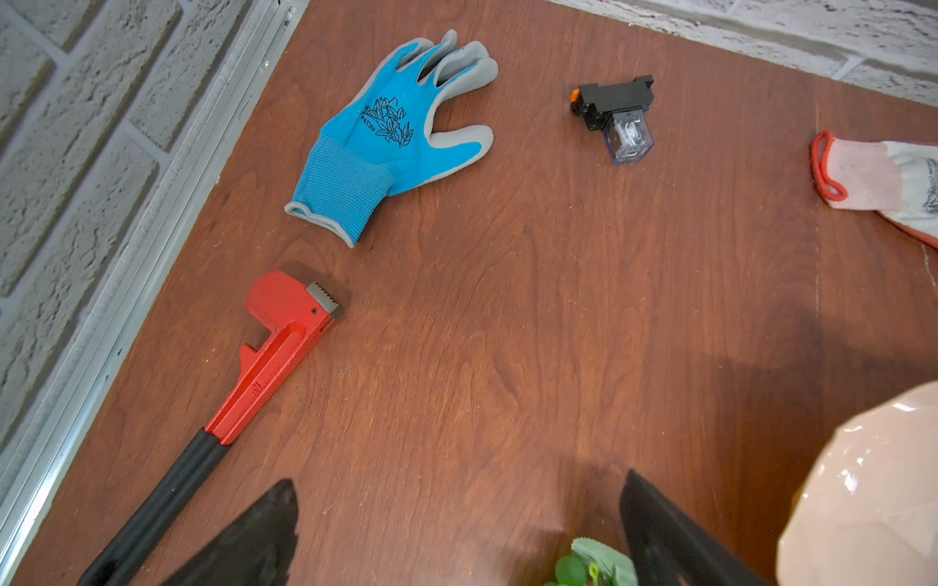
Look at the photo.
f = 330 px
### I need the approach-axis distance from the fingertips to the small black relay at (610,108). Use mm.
It's 275 mm.

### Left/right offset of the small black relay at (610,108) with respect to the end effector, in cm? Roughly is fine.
Approximately 13 cm right.

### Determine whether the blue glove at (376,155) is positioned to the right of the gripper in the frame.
no

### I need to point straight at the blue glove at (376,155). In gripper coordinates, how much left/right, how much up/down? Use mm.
You'd move 74 mm left and 64 mm up.

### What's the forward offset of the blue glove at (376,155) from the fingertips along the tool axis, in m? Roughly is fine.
The blue glove at (376,155): 0.24 m.

